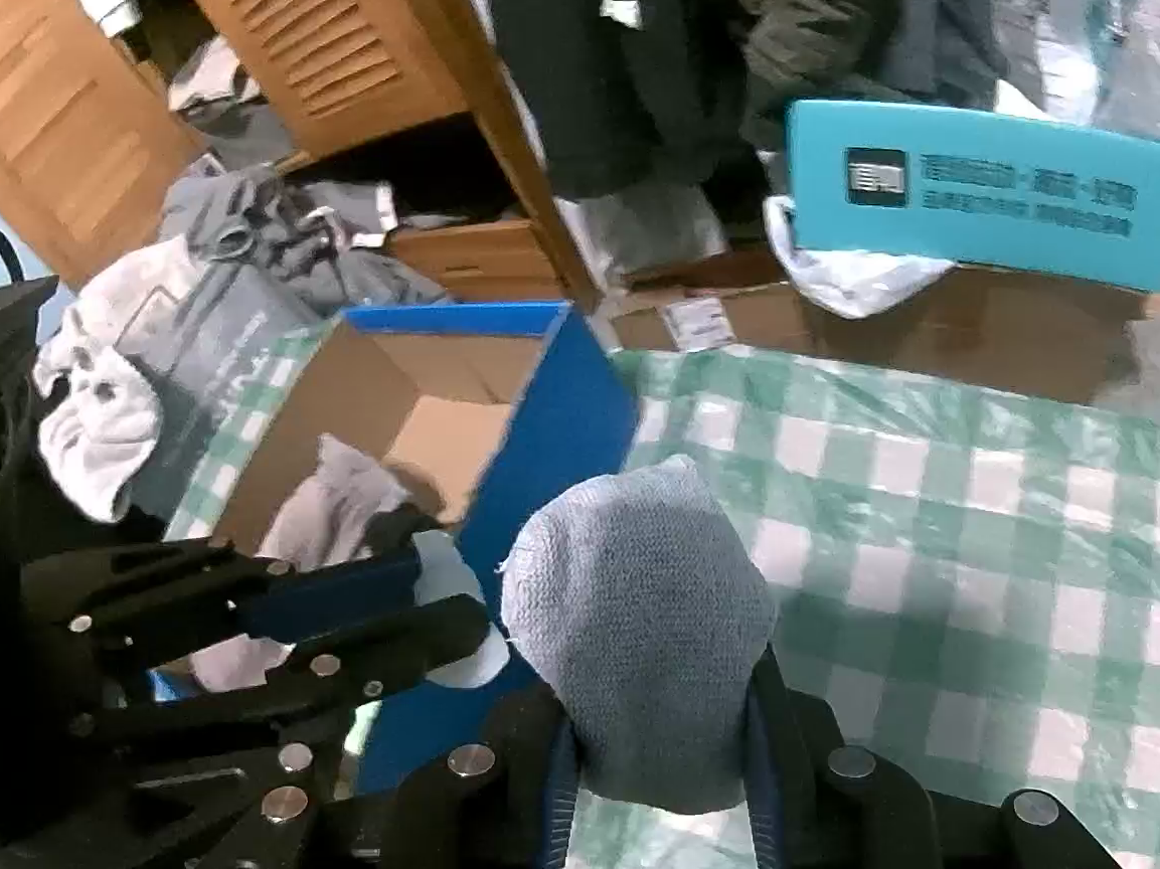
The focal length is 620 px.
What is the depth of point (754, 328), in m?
0.757
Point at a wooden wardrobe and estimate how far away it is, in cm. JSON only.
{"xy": [337, 27], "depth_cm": 55.8}
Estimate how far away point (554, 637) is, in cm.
9.7
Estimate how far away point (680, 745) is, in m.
0.100
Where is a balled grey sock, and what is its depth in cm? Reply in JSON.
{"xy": [639, 603], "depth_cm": 9.6}
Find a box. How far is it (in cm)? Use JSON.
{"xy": [885, 177], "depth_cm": 43.0}
